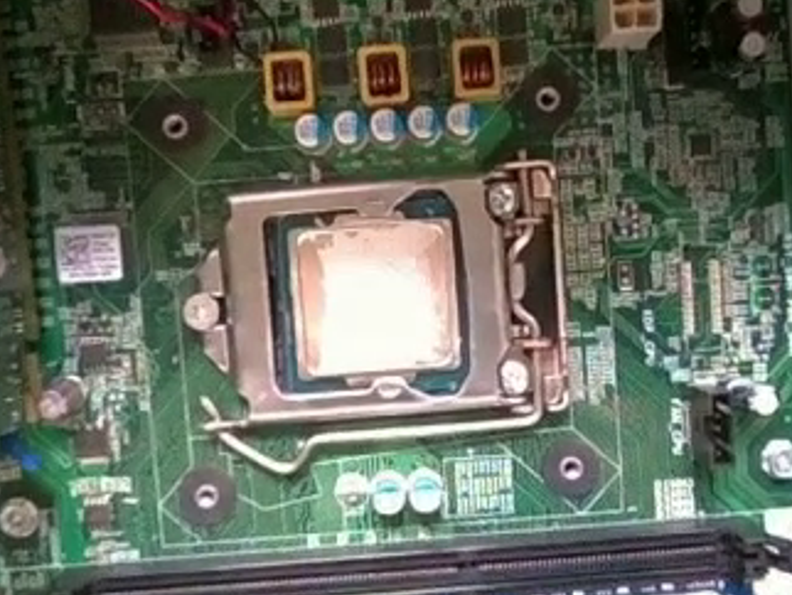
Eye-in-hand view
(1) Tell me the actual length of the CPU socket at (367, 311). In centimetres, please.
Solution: 7.3cm
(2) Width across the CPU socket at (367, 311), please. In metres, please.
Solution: 0.051m
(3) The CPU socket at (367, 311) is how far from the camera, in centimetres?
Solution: 19.3cm
